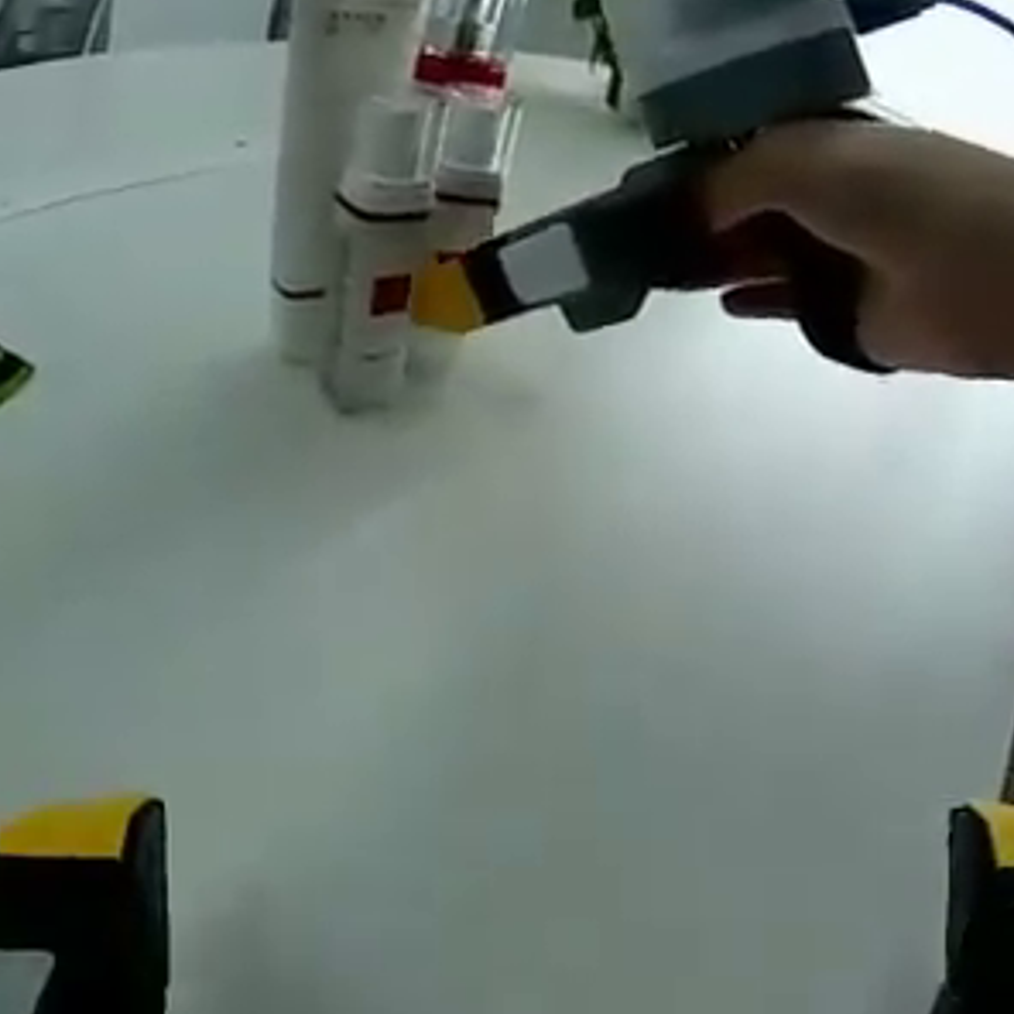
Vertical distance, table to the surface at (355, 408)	0.0 cm
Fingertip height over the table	5.1 cm
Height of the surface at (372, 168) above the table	9.5 cm
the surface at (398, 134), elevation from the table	10.7 cm
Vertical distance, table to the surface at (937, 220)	14.7 cm
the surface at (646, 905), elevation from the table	0.0 cm
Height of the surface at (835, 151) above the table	14.9 cm
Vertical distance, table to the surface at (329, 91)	11.4 cm
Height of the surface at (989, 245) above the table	14.8 cm
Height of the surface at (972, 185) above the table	15.8 cm
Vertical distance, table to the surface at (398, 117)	11.3 cm
